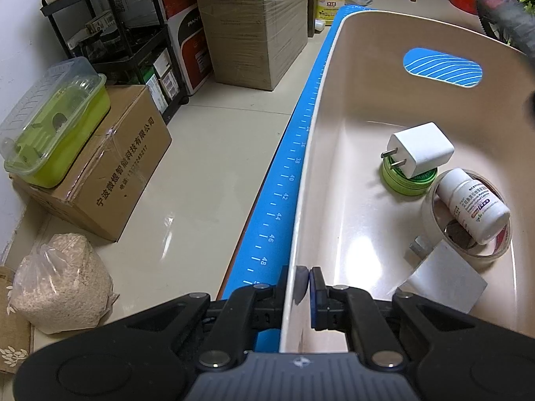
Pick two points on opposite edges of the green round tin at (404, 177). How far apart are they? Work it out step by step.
Actual size ≈ 4.5 cm
Opposite edges: (381, 171), (431, 184)
Size in the image = sqrt((431 - 381)^2 + (184 - 171)^2) = 52 px
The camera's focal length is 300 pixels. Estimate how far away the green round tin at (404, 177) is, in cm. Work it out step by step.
Depth = focal length * actual size / size in the image = 300 * 4.5 / 52 = 26.0 cm
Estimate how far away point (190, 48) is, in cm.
88.2
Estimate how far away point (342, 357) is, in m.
0.061
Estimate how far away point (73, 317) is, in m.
0.517
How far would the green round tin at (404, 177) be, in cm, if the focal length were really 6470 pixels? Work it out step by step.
Depth = focal length * actual size / size in the image = 6470 * 4.5 / 52 = 559.9 cm
